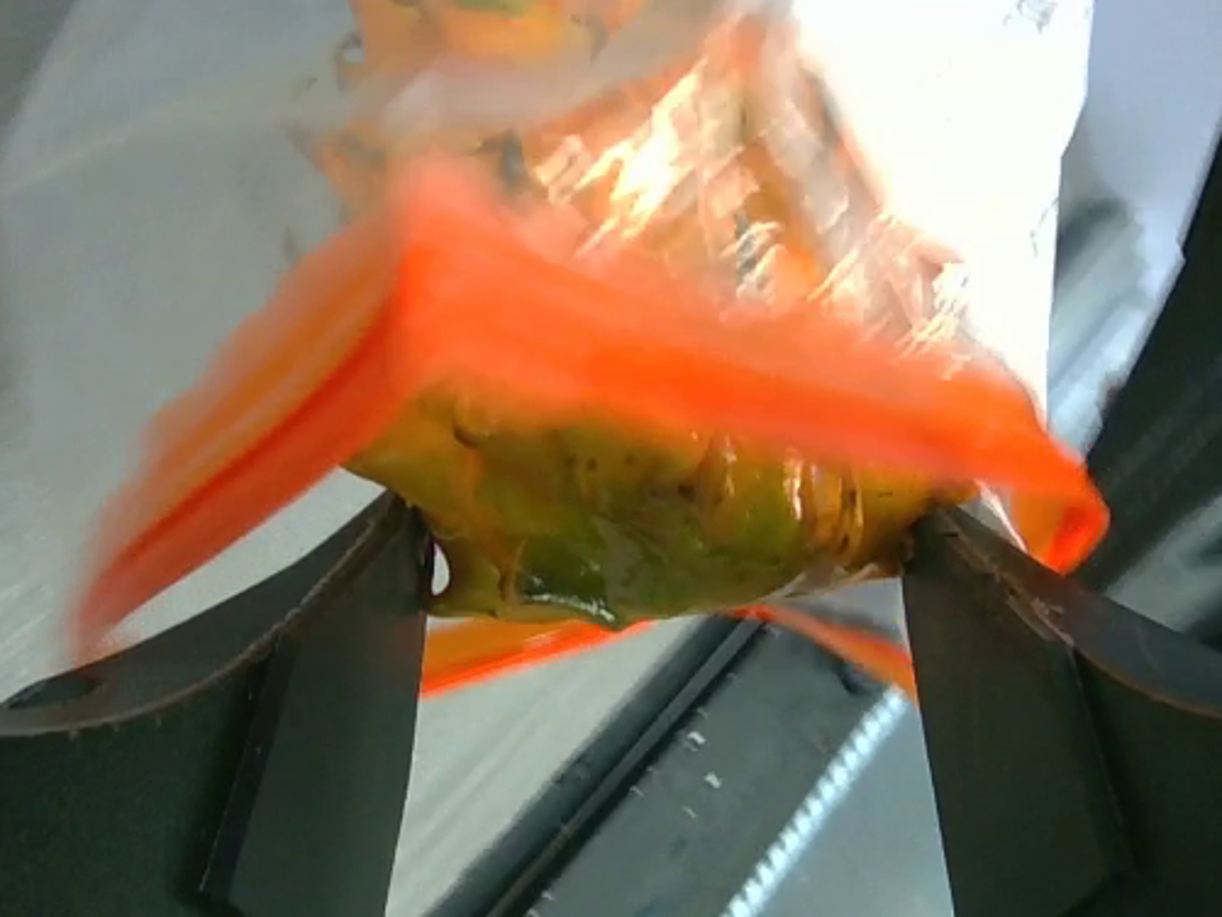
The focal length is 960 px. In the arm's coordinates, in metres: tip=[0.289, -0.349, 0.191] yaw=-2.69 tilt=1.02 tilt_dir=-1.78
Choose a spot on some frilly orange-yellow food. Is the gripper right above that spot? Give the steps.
Frilly orange-yellow food: pixel (613, 476)
Where the gripper would land: (678, 512)
Offset right in the picture ~ -0.019 m
Offset up in the picture ~ 0.009 m
Picture right, in the arm's axes = (cos(yaw), sin(yaw)) = (cos(-2.69), sin(-2.69)) = (-0.900, -0.436)
Picture up, in the arm's axes = (-sin(yaw), cos(yaw)) = (0.436, -0.900)
Move = offset right * picture right + offset up * picture up = -0.019 * (-0.900, -0.436) + 0.009 * (0.436, -0.900) = (0.021, 0.000) m
New position = tip + move = (0.289, -0.349) + (0.021, 0.000) = (0.310, -0.349) m
Length of the move = sqrt(0.021**2 + 0.000**2) = 0.021 m
Lined up (within 0.02 m)? 0.021 >= 0.02, so no
